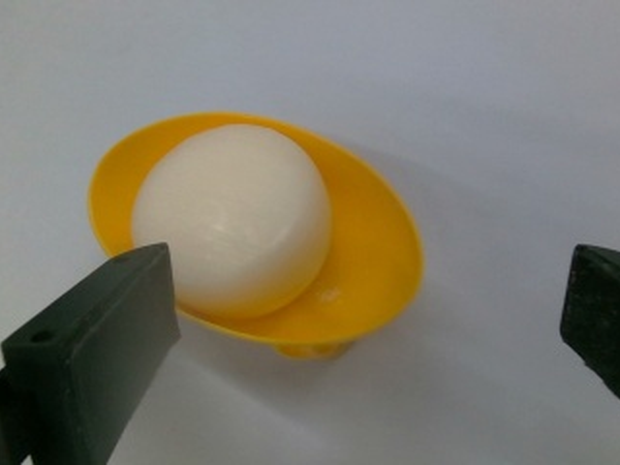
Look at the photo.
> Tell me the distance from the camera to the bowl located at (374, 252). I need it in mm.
158 millimetres, roughly.
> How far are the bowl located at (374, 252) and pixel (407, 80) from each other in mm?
117 millimetres
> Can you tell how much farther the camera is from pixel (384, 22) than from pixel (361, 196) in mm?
Looks like 88 millimetres.
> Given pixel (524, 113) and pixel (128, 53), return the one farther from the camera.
Pixel (128, 53) is more distant.
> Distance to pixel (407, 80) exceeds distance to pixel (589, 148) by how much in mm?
Approximately 40 millimetres.
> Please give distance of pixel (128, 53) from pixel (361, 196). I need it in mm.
~215 millimetres
